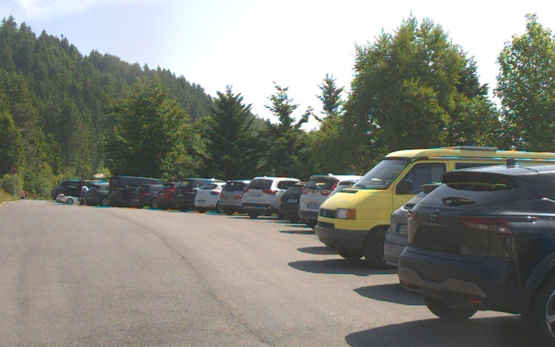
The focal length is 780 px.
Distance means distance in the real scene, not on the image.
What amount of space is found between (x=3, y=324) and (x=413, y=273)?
13.7 feet

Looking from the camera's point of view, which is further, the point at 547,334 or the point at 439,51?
the point at 439,51

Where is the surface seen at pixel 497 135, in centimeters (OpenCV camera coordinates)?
(955, -159, 3386)

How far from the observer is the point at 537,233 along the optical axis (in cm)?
667

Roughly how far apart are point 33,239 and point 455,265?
44.2 ft

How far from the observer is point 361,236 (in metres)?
12.8

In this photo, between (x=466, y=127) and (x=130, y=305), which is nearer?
(x=130, y=305)

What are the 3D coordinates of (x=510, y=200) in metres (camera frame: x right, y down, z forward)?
(2.04, 0.23, 6.86)

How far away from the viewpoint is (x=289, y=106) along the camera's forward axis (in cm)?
5350

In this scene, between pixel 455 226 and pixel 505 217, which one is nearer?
pixel 505 217

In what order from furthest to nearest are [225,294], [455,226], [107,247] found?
[107,247] → [225,294] → [455,226]

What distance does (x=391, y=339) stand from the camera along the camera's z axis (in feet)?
23.6

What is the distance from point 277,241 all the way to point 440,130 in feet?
62.9

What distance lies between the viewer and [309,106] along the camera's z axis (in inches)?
2086

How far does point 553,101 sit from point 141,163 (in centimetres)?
3496

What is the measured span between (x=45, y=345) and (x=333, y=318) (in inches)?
118

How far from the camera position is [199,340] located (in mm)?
7087

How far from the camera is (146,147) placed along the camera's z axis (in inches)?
2287

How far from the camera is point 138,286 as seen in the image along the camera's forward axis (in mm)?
10437

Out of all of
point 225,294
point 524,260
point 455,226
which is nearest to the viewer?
point 524,260

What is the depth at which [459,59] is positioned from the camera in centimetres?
3554

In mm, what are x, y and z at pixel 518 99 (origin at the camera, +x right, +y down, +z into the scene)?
(10200, -2979, 33129)

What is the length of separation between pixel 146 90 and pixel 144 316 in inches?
2061
